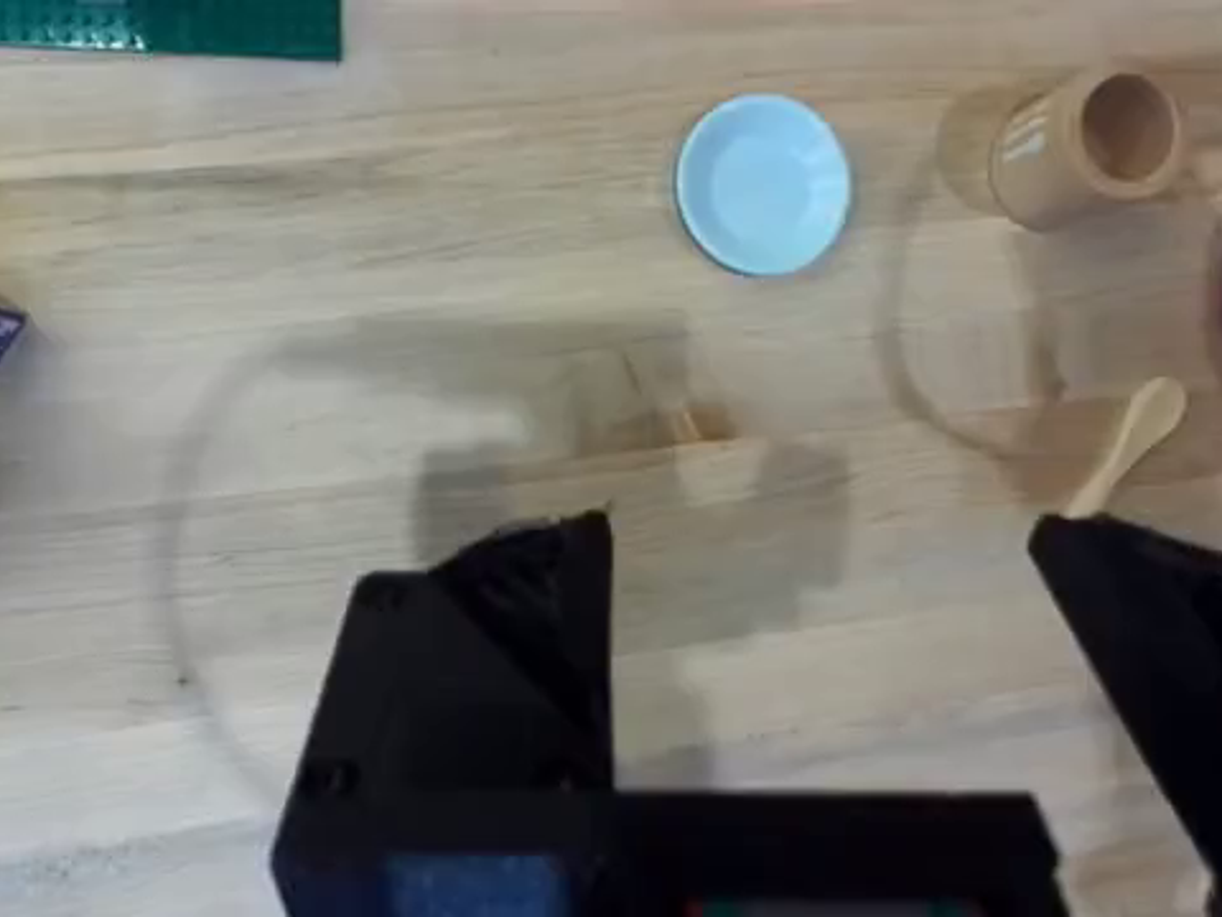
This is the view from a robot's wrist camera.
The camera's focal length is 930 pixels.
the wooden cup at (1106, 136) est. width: 53 mm
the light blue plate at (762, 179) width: 78 mm
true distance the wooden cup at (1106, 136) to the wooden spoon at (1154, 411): 133 mm
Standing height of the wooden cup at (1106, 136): 59 mm
